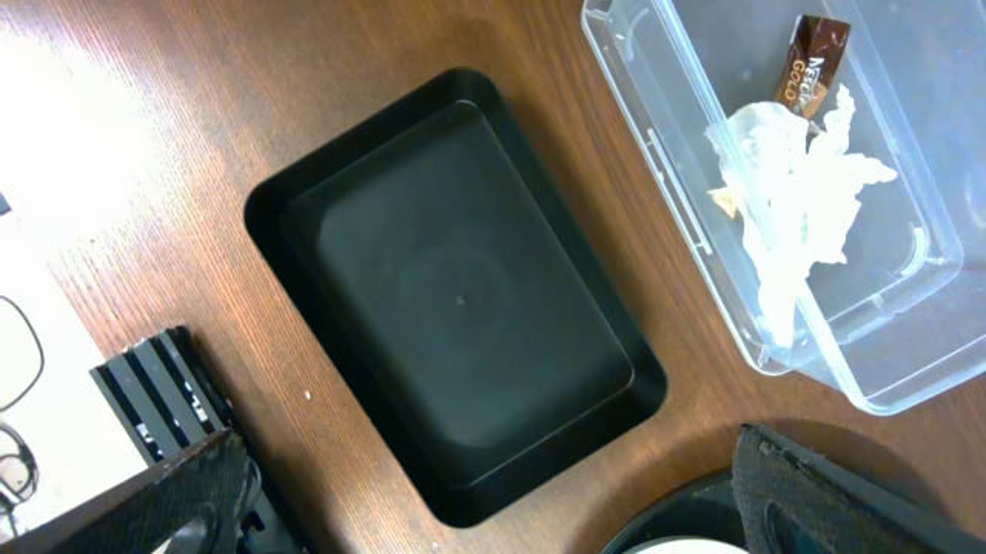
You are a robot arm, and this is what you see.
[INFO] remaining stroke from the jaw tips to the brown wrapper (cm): 32.4
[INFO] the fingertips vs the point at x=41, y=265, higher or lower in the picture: lower
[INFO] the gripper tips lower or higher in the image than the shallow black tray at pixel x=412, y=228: lower
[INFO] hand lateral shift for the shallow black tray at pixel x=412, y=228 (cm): 5.9 to the left
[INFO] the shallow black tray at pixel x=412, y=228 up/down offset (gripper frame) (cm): 5.5 down
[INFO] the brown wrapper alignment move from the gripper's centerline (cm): 23.3 to the right and 7.1 up
